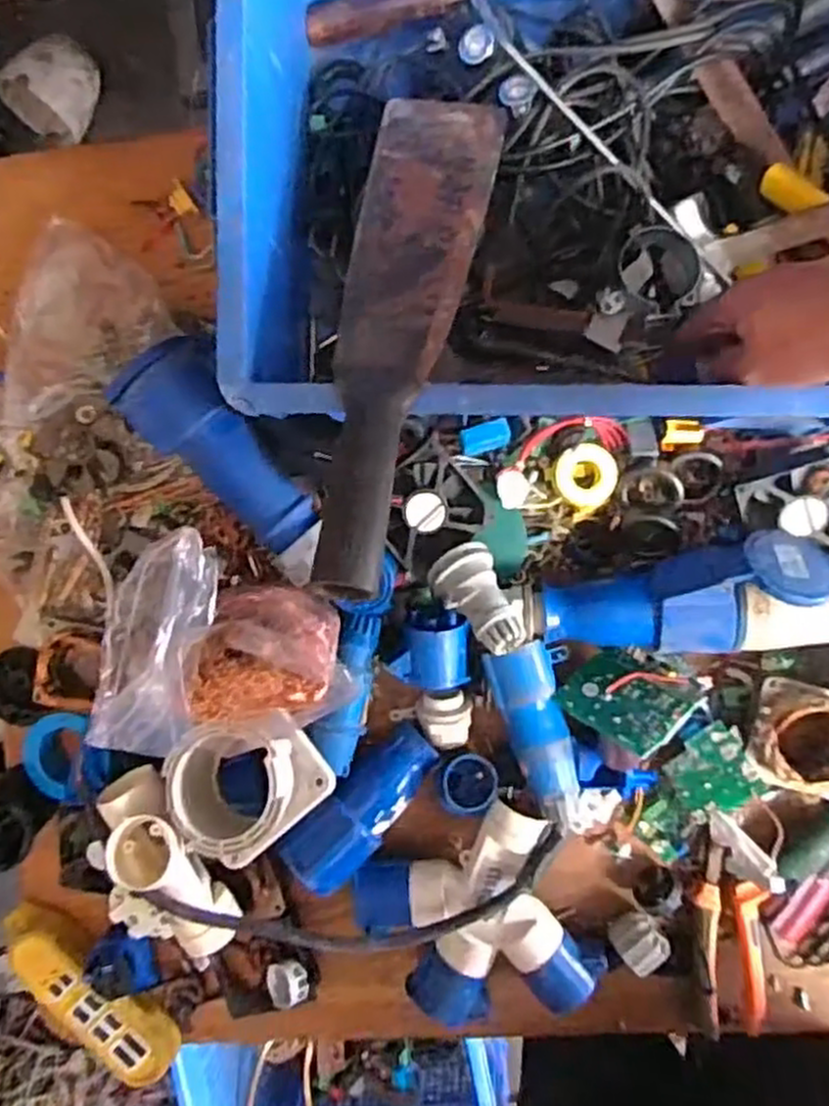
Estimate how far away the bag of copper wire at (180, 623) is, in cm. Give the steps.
Edge pixels: (95, 690), (352, 690)
Actual size ≈ 17.6 cm
Size in pixels = 352 - 95 = 257 px
Focal length ≈ 770 px
Depth = focal length × actual size / size in pixels = 770 × 17.6 / 257 = 52.7 cm
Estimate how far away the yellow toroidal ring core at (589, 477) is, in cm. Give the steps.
Edge pixels: (585, 442), (585, 511)
Actual size ≈ 5.3 cm
Size in pixels = 511 - 442 = 69 px
Depth = focal length × actual size / size in pixels = 770 × 5.3 / 69 = 59.1 cm
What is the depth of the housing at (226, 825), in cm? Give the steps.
Edge pixels: (179, 833), (304, 731)
Actual size ≈ 12.3 cm
Size in pixels = √((304 - 179)² + (833 - 731)²) = 161 px
Depth = focal length × actual size / size in pixels = 770 × 12.3 / 161 = 58.8 cm
